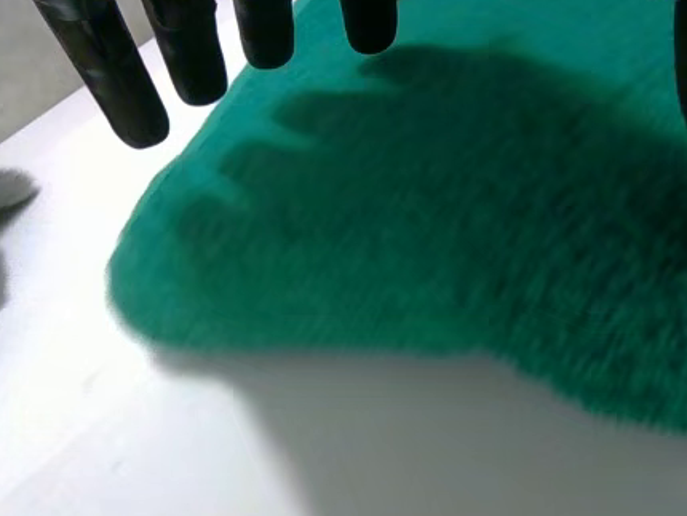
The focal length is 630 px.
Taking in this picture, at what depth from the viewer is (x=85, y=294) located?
282 mm

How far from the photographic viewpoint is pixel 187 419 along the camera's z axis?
189 millimetres

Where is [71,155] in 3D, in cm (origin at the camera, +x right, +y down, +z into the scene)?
(-19.3, -7.2, 46.3)

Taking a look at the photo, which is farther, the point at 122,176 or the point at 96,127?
the point at 96,127

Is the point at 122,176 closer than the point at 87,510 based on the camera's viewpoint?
No

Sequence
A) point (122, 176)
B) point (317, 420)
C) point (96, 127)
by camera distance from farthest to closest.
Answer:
point (96, 127) → point (122, 176) → point (317, 420)

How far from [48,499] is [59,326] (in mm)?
97

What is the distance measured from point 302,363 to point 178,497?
50 millimetres

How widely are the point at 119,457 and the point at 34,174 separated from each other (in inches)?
13.41

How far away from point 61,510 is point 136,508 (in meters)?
0.03

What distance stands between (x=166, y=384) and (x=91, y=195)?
20.6 centimetres

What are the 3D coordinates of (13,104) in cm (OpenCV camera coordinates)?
(-32.5, -15.1, 64.9)

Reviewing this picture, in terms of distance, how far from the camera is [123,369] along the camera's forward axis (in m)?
0.22

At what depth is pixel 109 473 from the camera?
186 millimetres

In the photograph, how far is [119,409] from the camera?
0.21 meters

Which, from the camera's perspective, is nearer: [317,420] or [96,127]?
[317,420]

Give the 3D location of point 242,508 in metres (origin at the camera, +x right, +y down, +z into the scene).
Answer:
(-0.026, 0.064, 0.158)

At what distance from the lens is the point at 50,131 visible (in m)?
0.56

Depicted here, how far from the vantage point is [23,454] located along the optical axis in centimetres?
21.3

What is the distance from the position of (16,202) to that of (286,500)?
336 mm

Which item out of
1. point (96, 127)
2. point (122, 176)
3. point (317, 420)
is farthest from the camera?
point (96, 127)

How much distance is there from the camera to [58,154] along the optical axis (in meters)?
0.48

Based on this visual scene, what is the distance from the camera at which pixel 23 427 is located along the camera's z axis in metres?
0.22
